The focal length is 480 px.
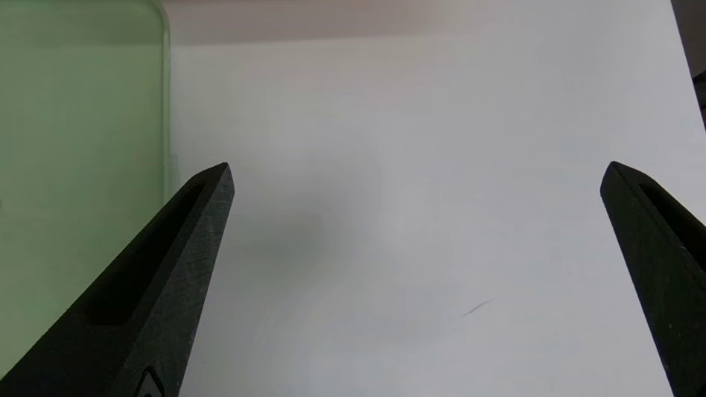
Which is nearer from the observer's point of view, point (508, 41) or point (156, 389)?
point (156, 389)

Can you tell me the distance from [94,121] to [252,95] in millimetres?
108

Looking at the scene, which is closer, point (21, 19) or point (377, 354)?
point (377, 354)

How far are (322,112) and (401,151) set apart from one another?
6.4 cm

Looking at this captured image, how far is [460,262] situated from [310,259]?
10.1cm

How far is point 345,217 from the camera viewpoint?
332mm

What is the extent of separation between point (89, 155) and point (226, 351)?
161 millimetres

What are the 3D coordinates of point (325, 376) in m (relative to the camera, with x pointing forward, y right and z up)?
(0.305, -0.017, -0.112)

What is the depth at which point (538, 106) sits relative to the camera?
360mm

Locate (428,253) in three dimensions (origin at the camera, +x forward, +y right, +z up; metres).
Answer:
(0.328, 0.052, -0.038)

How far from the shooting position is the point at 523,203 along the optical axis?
0.340 meters

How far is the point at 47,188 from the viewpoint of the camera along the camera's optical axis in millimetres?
325

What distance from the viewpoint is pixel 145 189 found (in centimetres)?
32.8

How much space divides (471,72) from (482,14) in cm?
5.4

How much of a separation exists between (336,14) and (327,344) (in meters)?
0.243

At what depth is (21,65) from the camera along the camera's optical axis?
13.59 inches

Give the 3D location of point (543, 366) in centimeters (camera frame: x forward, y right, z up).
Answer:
(31.2, 12.6, -11.0)

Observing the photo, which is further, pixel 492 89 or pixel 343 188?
pixel 492 89

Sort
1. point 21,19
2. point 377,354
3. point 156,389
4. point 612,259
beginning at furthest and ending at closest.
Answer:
point 21,19
point 612,259
point 377,354
point 156,389

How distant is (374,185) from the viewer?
338 mm

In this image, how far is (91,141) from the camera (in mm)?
334

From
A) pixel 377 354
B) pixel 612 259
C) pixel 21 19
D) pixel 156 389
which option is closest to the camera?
pixel 156 389

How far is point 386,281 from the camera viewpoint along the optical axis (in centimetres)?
32.2
